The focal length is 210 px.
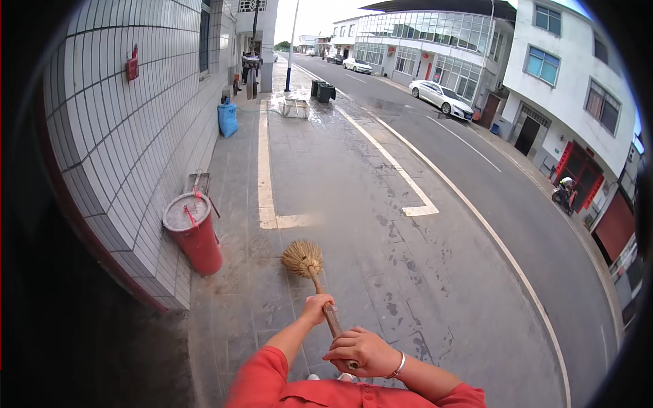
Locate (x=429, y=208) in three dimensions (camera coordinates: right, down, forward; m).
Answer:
(1.373, -0.019, 2.693)

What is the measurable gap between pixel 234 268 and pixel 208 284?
273 millimetres

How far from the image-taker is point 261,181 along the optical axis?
243.1cm

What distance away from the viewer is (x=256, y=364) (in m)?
0.315

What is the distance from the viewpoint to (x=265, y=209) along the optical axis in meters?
2.104

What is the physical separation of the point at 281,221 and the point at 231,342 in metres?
1.226

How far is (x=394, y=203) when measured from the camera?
2.569m

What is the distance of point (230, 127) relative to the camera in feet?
10.373

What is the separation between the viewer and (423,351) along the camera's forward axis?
1.265 meters

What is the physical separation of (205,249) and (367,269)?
1.336 meters

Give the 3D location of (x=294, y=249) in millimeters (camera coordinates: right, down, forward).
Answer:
(-269, 300, 1535)

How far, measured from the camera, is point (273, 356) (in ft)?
1.146

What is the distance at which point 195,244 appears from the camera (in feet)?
3.746

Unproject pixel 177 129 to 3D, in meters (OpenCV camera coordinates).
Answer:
(-1.279, -0.671, 1.319)

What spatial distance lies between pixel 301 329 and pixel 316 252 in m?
1.056

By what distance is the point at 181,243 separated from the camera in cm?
111.0
